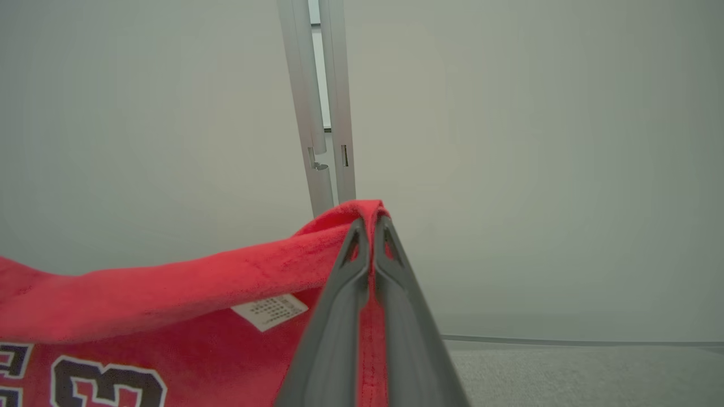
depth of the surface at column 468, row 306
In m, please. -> 0.569 m
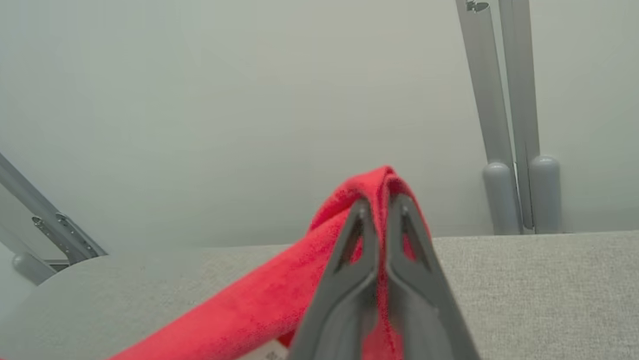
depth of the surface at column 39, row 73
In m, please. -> 0.766 m
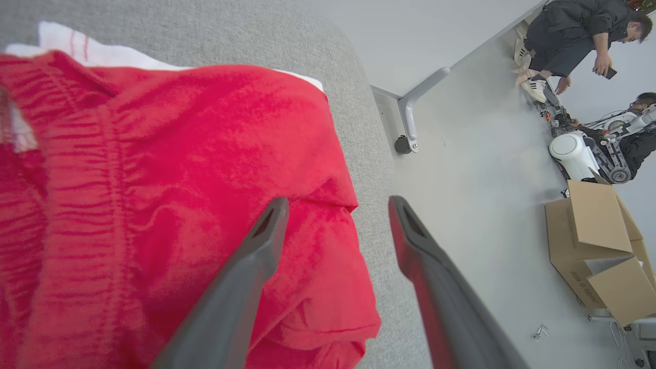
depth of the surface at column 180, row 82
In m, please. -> 0.101 m
